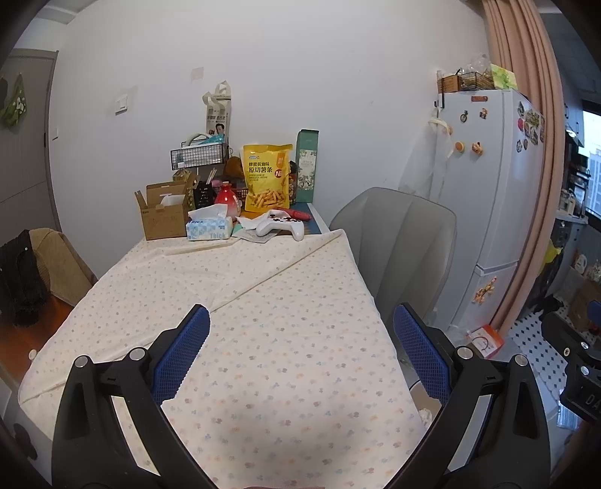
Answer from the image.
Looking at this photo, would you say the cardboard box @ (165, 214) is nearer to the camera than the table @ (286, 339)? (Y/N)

N

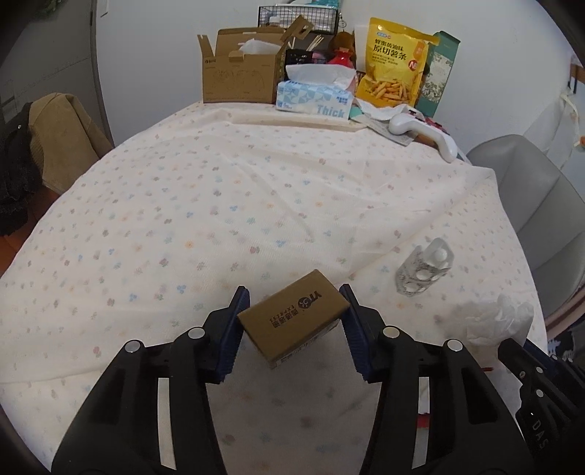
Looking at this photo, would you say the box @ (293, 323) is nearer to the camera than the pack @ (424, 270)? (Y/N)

Y

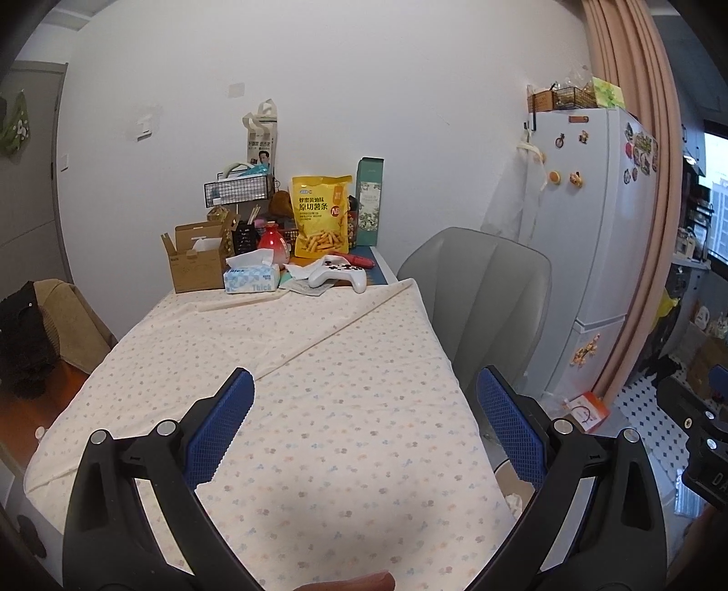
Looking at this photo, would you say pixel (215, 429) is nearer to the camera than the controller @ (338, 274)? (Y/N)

Y

